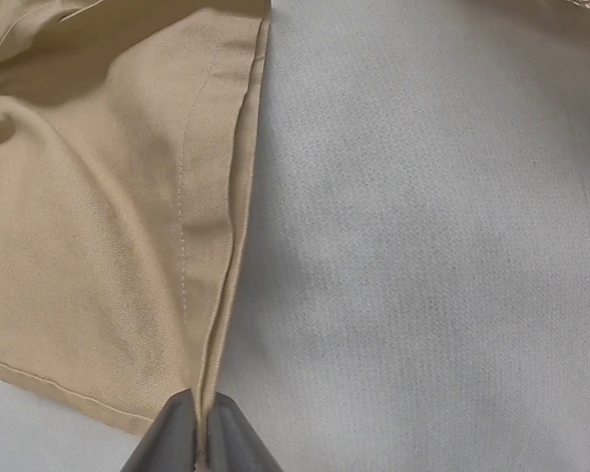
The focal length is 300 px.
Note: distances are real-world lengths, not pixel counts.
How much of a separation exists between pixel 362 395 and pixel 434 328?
43mm

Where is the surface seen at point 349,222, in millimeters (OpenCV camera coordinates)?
(24, -6, 135)

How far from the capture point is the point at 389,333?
0.433 feet

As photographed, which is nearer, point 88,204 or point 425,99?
point 88,204

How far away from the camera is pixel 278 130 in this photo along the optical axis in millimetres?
140

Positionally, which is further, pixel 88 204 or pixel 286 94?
pixel 286 94

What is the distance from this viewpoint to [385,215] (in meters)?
0.135

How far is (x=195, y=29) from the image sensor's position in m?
0.126

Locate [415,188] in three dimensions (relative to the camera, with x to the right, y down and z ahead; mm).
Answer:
(54, -21, 134)

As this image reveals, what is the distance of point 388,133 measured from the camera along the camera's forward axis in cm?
13.6

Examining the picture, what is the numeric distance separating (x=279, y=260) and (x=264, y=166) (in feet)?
0.144

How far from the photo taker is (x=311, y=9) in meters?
0.141

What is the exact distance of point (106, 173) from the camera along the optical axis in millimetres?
122

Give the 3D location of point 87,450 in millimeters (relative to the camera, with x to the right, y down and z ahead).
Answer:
(-118, 137, 129)

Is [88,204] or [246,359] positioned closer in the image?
[88,204]

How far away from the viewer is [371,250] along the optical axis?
134 mm

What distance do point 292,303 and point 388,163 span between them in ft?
0.248

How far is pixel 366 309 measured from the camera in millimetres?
133

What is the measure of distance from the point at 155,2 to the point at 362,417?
0.233 metres

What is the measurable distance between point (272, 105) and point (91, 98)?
4.07 inches

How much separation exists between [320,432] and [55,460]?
0.180 m
